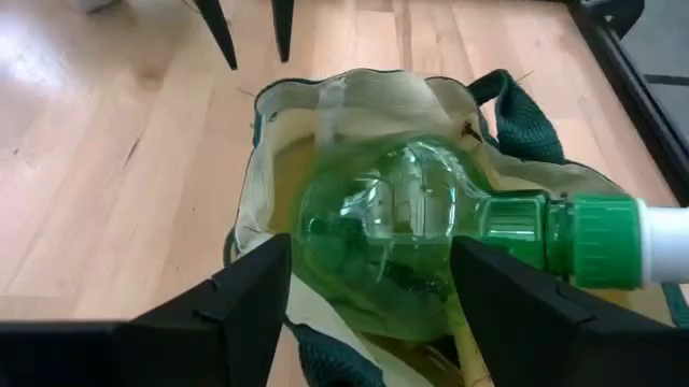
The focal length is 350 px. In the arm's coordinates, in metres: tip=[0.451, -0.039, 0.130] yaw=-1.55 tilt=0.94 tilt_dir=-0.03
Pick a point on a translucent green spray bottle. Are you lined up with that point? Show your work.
Translucent green spray bottle: at (389, 237)
Going straight down, the gripper lands at: (367, 272)
Error right in the image ≈ 0.007 m
Error up in the image ≈ 0.010 m
Image right, in the arm's axes = (cos(yaw), sin(yaw)) = (cos(-1.55), sin(-1.55)) = (0.021, -1.000)
Image up, in the arm's axes = (-sin(yaw), cos(yaw)) = (1.000, 0.021)
Move = error right × image right + error up × image up = 0.007 × (0.021, -1.000) + 0.010 × (1.000, 0.021) = (0.010, -0.007) m
Target = tip + move = (0.451, -0.039) + (0.010, -0.007) = (0.461, -0.046) m
Distance to move = √(0.010² + (-0.007)²) = 0.012 m
Lined up (within 0.02 m)? 0.012 < 0.02, so yes
